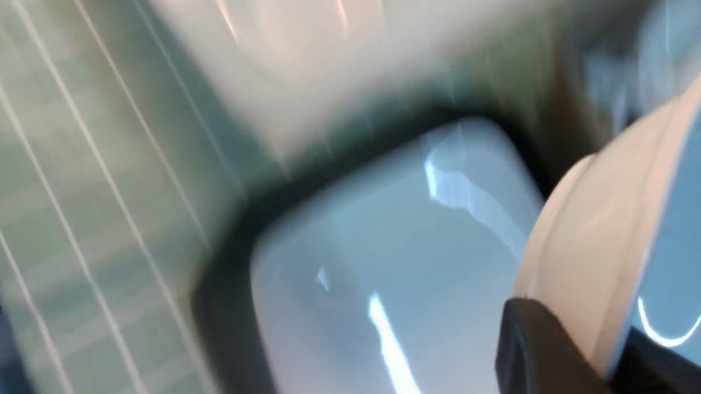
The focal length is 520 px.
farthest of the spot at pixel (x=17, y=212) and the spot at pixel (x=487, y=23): The spot at pixel (x=487, y=23).
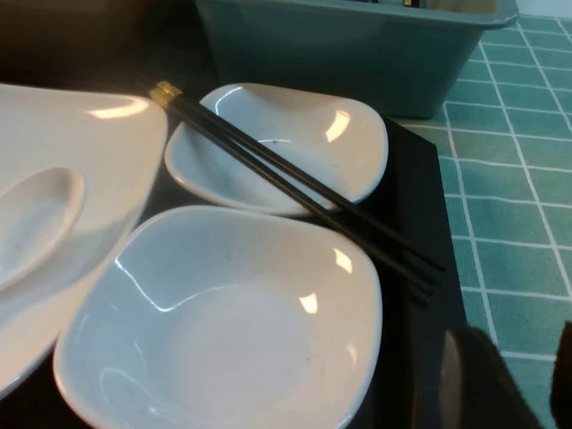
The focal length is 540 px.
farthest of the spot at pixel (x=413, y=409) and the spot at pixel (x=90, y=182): The spot at pixel (x=90, y=182).
